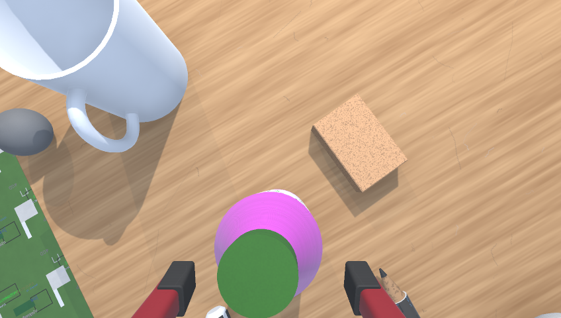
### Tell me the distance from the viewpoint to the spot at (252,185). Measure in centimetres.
Looks like 26.6 centimetres.

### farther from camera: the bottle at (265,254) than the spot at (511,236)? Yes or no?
No

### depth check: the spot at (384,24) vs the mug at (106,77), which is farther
The spot at (384,24).

